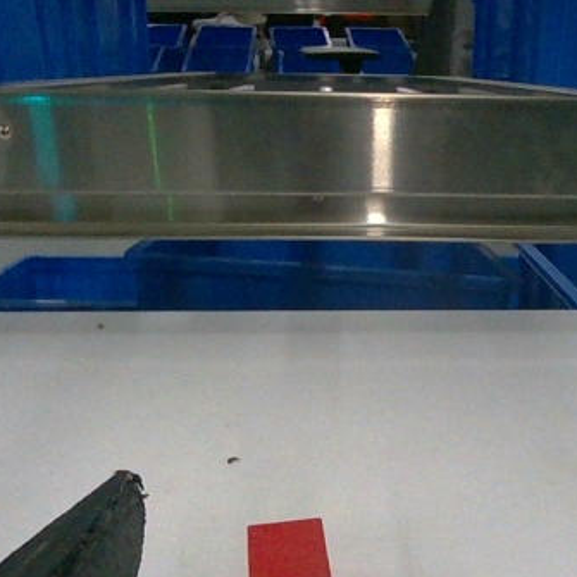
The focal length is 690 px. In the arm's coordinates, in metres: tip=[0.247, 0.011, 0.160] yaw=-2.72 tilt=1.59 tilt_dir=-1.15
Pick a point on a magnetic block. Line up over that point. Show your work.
Magnetic block: pixel (290, 574)
Where the gripper would land: below the picture
Gap right in the picture ≈ -0.040 m
Gap up in the picture ≈ 0.131 m
Picture right, in the arm's axes = (cos(yaw), sin(yaw)) = (cos(-2.72), sin(-2.72)) = (-0.912, -0.409)
Picture up, in the arm's axes = (-sin(yaw), cos(yaw)) = (0.409, -0.912)
Move = gap right × picture right + gap up × picture up = -0.040 × (-0.912, -0.409) + 0.131 × (0.409, -0.912) = (0.090, -0.103) m
New position = tip + move = (0.247, 0.011) + (0.090, -0.103) = (0.337, -0.092) m
Length of the move = √(0.090² + (-0.103)²) = 0.137 m
Lined up before moving (within 0.02 m)? 0.137 ≥ 0.02, so no
